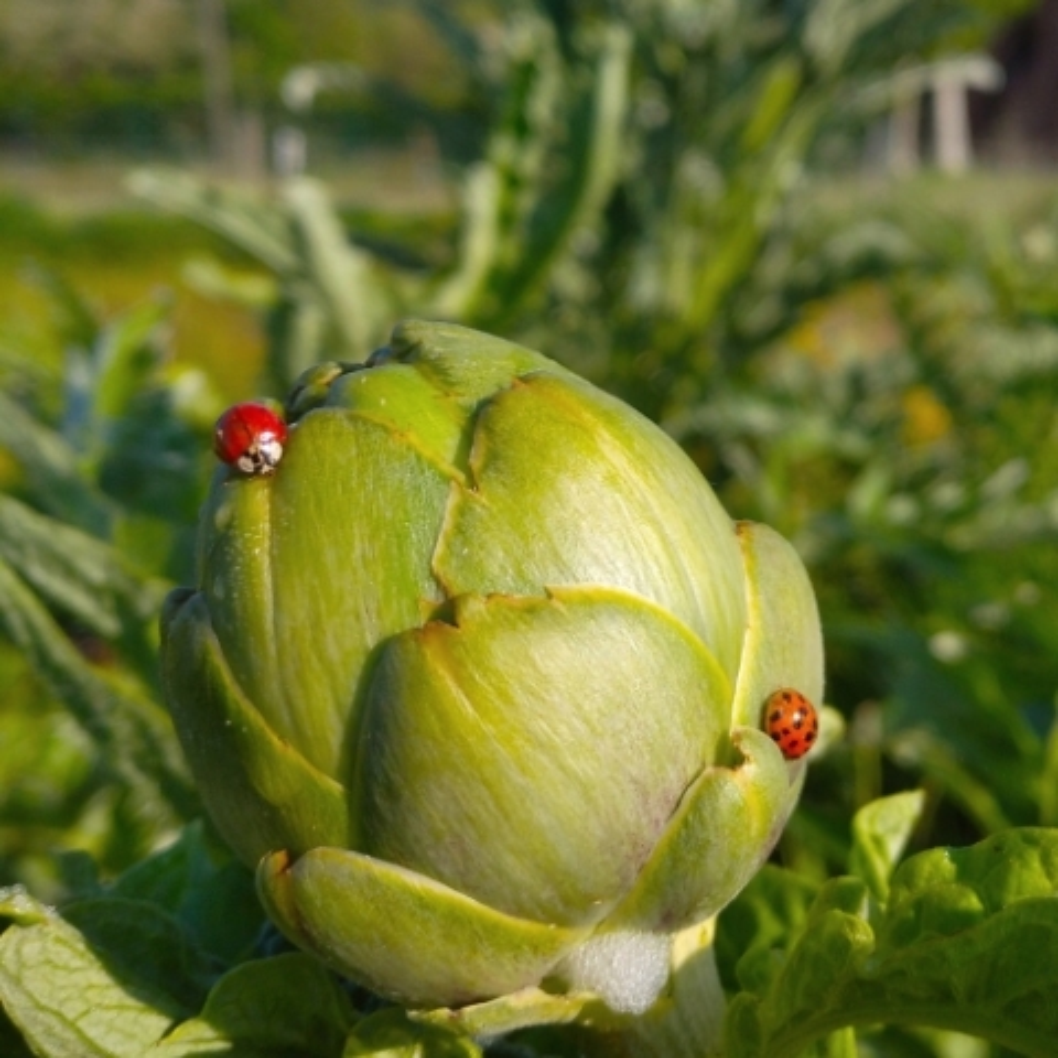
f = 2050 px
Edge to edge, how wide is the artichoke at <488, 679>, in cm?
6.8 centimeters.

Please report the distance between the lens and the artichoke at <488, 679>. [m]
0.193 meters.

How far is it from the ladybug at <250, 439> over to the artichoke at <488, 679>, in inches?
1.3 inches.

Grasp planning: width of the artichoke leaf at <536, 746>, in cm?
3.7 centimeters.

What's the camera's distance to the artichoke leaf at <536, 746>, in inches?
7.6 inches.

